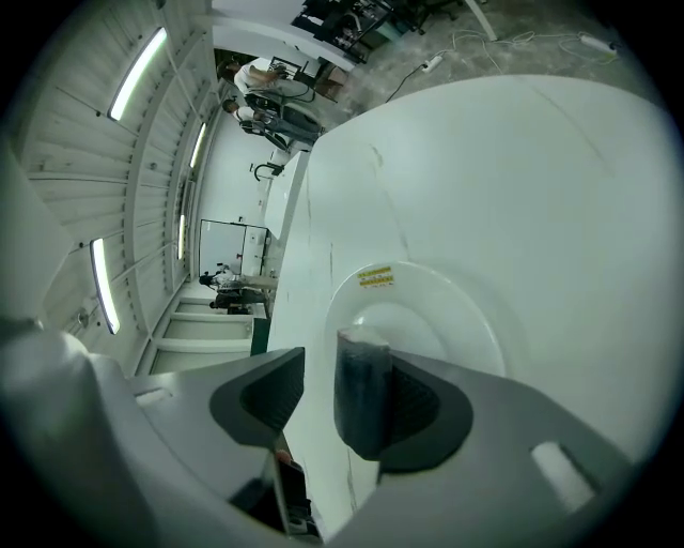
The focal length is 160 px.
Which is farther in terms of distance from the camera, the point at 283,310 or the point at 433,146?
the point at 283,310

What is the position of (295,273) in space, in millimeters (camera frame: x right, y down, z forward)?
(-90, 4, 331)

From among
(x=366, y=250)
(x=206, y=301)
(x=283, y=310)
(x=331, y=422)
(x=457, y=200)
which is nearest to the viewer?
(x=457, y=200)

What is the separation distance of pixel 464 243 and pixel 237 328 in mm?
5312

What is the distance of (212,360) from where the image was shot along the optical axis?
2.933 metres

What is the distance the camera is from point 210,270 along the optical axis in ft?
10.622

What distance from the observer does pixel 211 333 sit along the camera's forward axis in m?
3.568

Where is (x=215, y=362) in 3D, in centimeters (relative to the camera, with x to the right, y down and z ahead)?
(-285.9, 211.4, 293.4)

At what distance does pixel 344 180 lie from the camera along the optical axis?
20.0cm

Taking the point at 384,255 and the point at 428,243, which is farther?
the point at 384,255

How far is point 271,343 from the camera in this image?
49.2 centimetres

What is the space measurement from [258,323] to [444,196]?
401.1 centimetres

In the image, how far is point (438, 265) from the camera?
0.093 meters

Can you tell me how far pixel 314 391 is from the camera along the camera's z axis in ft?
0.734

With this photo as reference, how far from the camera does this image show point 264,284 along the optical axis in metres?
3.358

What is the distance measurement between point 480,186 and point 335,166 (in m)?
0.211

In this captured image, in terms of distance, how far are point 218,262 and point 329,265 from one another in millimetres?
4168
